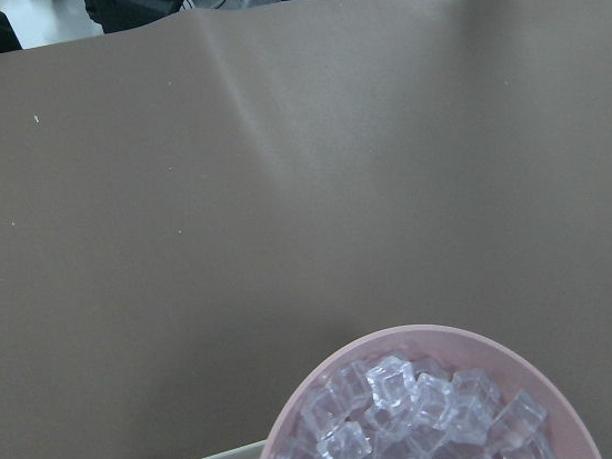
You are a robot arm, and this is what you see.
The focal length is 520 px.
Q: How much jaw opening does the ice near (x=390, y=379) require in cm?
A: Side to side, the width of the ice near (x=390, y=379) is about 2.7 cm.
